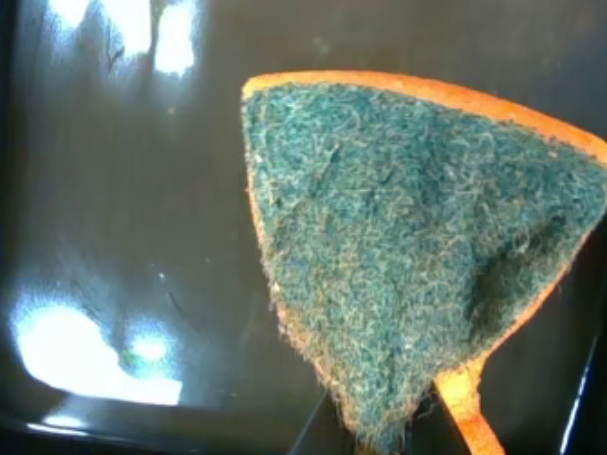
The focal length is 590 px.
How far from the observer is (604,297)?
15.9 cm

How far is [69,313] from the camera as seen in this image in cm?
17.3

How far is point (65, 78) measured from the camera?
0.157 metres

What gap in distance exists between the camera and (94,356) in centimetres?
17.6

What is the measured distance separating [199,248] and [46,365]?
55mm

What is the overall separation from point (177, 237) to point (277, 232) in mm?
86

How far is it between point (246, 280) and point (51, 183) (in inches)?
2.25

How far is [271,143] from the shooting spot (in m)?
0.087

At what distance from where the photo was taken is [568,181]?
0.079m

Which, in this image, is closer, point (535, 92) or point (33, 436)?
point (535, 92)

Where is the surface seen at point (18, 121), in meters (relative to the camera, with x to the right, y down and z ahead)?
(-0.072, -0.027, 0.160)

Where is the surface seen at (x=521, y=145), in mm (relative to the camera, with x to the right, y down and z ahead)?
(31, -12, 79)

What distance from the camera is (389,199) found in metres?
0.081

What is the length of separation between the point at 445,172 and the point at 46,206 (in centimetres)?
12.3

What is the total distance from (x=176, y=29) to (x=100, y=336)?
0.286 ft

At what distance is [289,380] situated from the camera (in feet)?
0.578

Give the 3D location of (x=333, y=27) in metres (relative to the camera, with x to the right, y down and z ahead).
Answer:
(0.008, -0.052, 0.151)

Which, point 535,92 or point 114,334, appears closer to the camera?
point 535,92

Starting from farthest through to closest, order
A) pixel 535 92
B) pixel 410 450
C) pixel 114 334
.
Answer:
pixel 114 334 → pixel 535 92 → pixel 410 450

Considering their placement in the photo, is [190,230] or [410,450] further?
[190,230]

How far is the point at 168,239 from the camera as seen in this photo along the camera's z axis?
16.7 cm

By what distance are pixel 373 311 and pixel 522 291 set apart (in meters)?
0.022

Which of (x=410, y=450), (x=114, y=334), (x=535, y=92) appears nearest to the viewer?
(x=410, y=450)
